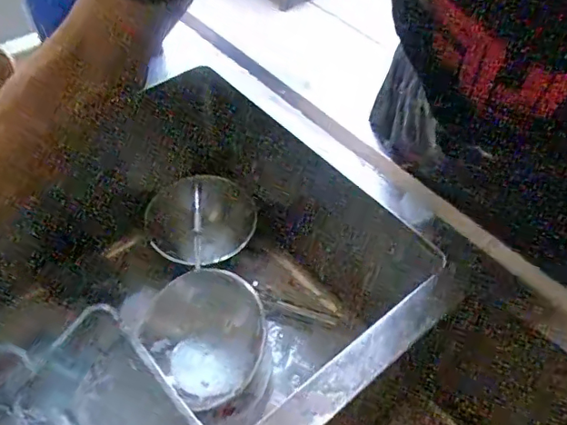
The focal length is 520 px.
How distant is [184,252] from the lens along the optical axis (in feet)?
3.01

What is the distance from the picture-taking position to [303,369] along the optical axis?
81.1 cm

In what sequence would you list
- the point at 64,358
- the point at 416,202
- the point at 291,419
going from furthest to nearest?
the point at 64,358 > the point at 416,202 > the point at 291,419

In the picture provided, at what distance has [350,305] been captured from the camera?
0.85 m

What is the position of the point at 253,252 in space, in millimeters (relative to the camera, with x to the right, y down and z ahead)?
(-51, 70, 894)

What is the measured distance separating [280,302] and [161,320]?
0.20 meters

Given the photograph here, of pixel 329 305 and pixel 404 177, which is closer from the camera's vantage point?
pixel 404 177

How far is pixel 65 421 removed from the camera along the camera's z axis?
744mm

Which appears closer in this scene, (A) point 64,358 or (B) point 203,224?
(A) point 64,358

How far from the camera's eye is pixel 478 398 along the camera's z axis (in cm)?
64.0

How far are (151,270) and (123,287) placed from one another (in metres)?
0.06

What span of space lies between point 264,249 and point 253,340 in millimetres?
178

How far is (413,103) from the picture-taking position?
58.1cm

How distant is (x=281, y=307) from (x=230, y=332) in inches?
3.95

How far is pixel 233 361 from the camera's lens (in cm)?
76.7

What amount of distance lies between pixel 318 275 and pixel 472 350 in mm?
298

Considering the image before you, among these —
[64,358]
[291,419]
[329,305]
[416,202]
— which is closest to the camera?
[291,419]

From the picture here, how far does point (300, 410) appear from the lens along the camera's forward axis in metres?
0.48

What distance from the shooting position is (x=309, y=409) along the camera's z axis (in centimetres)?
48.4

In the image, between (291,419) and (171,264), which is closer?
(291,419)

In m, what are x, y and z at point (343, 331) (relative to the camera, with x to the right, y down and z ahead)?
(0.096, 0.192, 0.832)

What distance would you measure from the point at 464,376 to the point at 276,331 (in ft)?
1.00

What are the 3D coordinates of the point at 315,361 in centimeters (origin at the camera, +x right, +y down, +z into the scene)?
(5.1, 23.6, 81.7)
